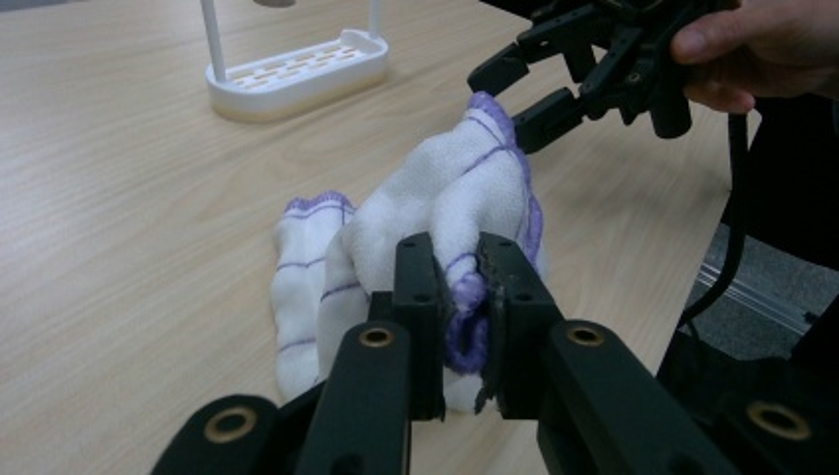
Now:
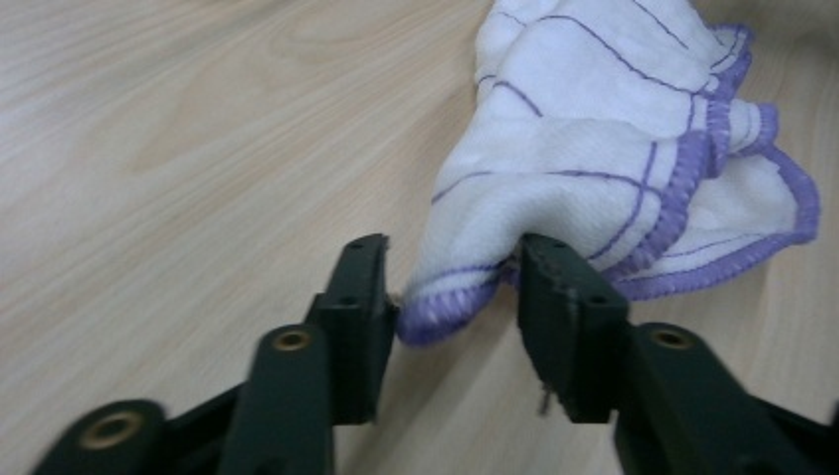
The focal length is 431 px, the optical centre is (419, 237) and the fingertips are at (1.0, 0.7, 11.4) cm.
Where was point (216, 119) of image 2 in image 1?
[247, 195]
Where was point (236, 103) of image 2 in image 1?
[259, 187]
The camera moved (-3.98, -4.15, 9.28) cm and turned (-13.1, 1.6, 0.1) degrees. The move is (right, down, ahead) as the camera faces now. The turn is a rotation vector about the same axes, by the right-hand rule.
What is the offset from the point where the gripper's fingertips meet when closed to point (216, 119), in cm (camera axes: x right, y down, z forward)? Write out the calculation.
Same point in image 1: (247, 195)
Lens distortion: small
With the camera's turn undone = (247, 195) rotated by (13.1, -1.6, -0.1) degrees = (223, 91)
Parallax in y = 91 - 119 = -28 px
Pixels from centre = 91 - 237 = -146 px
Depth = (focal length × move down - pixels from centre × move ahead) / parallax = (431 × (-4.15) - (-146) × 9.28) / (-28) = (-1788.65 - (-1354.88)) / (-28) = -433.77 / (-28) = 15.5 cm
Right of the camera = (x - centre x) × depth / focal length = (216 - 419) × 15.5 / 431 = -7.3 cm
Down from the camera = (y - centre y) × depth / focal length = (119 - 237) × 15.5 / 431 = -4.2 cm
From the fingertips = (right, down, depth) - fingertips = (-7.3, -4.2, 15.5) - (1.0, 0.7, 11.4) = (-8.3, -4.9, 4.1) cm
Between the fingers? no
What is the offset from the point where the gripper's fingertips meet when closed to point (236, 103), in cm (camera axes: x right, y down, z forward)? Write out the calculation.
Same point in image 1: (259, 187)
Lens distortion: small
With the camera's turn undone = (259, 187) rotated by (13.1, -1.6, -0.1) degrees = (236, 82)
Parallax in y = 82 - 103 = -21 px
Pixels from centre = 82 - 237 = -155 px
Depth = (focal length × move down - pixels from centre × move ahead) / parallax = (431 × (-4.15) - (-155) × 9.28) / (-21) = (-1788.65 - (-1438.4)) / (-21) = -350.25 / (-21) = 16.7 cm
Right of the camera = (x - centre x) × depth / focal length = (236 - 419) × 16.7 / 431 = -7.1 cm
Down from the camera = (y - centre y) × depth / focal length = (103 - 237) × 16.7 / 431 = -5.2 cm
From the fingertips = (right, down, depth) - fingertips = (-7.1, -5.2, 16.7) - (1.0, 0.7, 11.4) = (-8.1, -5.9, 5.3) cm
Between the fingers? no
